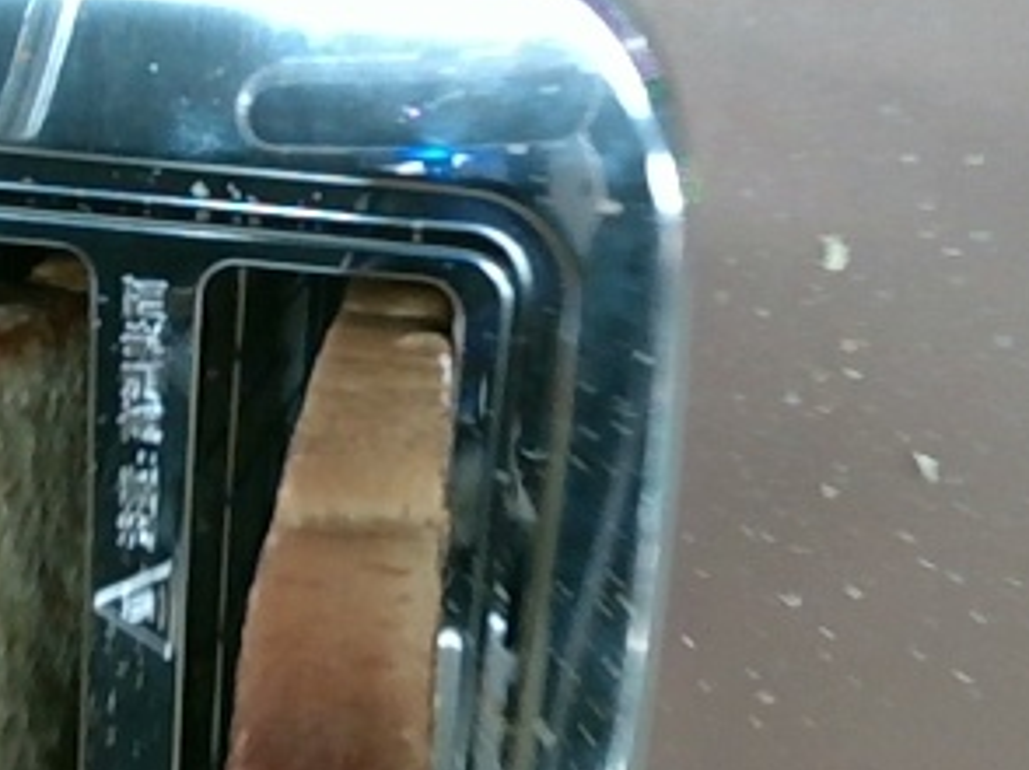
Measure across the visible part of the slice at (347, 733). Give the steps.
True size ≈ 1.9 cm
Edges: (232, 726), (427, 739)
Size in pixels = sqrt((427 - 232)^2 + (739 - 726)^2) = 195 px
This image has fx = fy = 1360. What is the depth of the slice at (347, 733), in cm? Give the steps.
Depth = focal length * true size / size in pixels = 1360 * 1.9 / 195 = 13.3 cm
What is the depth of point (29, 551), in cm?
21.7
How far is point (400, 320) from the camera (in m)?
0.19
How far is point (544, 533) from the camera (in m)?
0.20
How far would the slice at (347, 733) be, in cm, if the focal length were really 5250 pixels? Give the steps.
Depth = focal length * true size / size in pixels = 5250 * 1.9 / 195 = 51.2 cm
